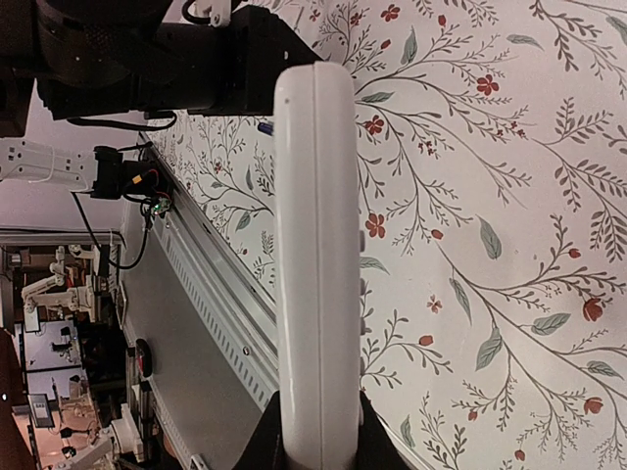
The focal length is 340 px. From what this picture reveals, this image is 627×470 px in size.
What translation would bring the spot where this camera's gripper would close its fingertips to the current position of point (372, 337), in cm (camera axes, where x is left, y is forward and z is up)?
(-4.1, 14.4, -2.4)

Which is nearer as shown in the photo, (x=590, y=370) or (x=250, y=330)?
(x=590, y=370)

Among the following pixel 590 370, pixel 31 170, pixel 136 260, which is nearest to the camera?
pixel 590 370

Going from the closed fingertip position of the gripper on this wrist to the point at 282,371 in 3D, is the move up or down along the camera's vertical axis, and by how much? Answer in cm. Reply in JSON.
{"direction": "up", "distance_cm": 2.6}

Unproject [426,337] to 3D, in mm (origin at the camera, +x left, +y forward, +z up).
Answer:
(-73, 206, -69)

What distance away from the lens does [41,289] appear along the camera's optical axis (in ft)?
3.341

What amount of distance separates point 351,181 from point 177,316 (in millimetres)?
515

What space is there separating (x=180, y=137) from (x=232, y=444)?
1.540 feet

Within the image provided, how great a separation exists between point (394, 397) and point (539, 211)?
0.161 meters

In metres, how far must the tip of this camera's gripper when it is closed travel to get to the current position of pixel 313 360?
0.044

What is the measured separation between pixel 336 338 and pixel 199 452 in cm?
60.4

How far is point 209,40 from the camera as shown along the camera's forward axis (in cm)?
16.7

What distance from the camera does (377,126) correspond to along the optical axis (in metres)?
0.233

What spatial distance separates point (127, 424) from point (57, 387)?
2.809 m

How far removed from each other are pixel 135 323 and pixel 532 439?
2.670ft

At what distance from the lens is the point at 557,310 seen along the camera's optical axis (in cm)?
14.6

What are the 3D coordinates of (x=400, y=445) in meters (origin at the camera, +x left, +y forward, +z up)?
(-0.064, 0.214, -0.161)

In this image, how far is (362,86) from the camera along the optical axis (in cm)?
24.2

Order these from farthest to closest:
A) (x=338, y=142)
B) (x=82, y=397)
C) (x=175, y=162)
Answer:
(x=82, y=397) > (x=175, y=162) > (x=338, y=142)

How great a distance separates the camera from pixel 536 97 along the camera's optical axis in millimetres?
152

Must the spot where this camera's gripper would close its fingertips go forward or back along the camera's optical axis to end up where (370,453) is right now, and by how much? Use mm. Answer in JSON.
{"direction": "back", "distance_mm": 31}

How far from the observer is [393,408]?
221 mm

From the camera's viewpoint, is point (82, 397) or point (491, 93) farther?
point (82, 397)

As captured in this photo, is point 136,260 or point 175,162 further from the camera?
point 136,260

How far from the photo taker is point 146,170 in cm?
54.3

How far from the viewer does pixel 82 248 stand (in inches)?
42.70

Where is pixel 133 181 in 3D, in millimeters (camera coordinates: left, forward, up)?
(301, 495, 86)
